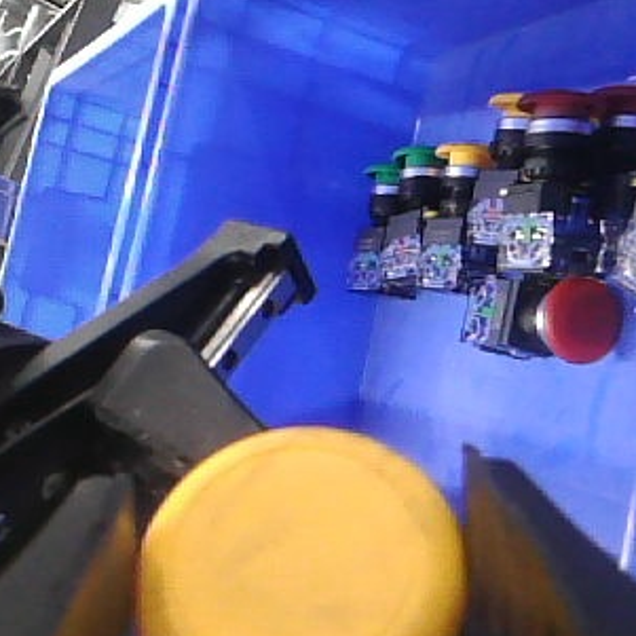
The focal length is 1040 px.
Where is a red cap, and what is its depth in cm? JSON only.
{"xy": [577, 313], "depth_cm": 44.9}
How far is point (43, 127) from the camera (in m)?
1.034
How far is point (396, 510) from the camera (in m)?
0.108
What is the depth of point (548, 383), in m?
0.489
